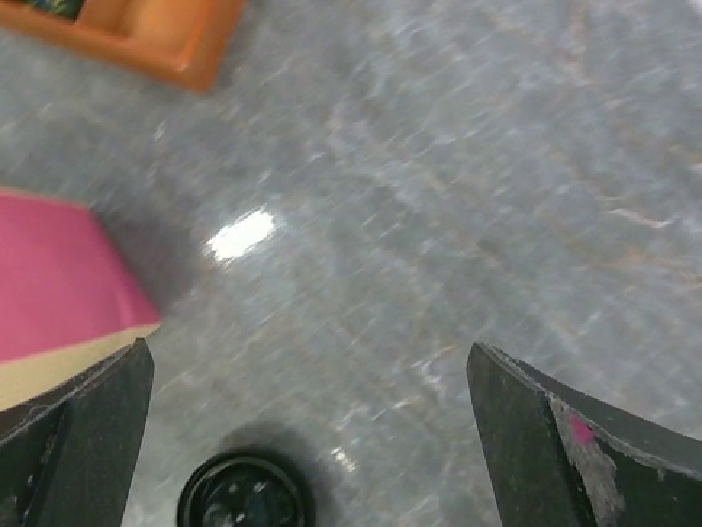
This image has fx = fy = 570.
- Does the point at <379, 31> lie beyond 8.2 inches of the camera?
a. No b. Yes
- b
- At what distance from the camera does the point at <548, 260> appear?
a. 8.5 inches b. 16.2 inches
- b
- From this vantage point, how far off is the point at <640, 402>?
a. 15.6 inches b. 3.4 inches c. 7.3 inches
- a
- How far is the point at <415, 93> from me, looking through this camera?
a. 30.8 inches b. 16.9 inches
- b
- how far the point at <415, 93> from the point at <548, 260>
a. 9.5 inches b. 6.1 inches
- b
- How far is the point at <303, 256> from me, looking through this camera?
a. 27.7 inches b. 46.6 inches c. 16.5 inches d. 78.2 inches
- c
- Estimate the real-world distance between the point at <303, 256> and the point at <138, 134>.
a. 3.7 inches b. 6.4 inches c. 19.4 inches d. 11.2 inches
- b
